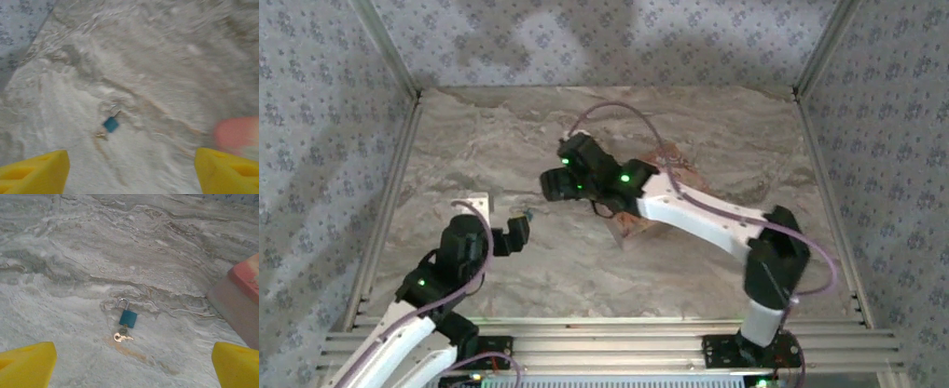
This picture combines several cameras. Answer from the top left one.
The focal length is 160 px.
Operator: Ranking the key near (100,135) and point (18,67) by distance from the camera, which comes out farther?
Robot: Point (18,67)
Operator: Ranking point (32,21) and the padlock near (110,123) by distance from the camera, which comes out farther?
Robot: Point (32,21)
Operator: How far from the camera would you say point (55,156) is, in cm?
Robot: Roughly 8.1 cm
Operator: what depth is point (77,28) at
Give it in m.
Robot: Roughly 0.425 m
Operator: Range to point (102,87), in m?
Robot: Roughly 0.344 m
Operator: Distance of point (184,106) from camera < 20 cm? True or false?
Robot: False
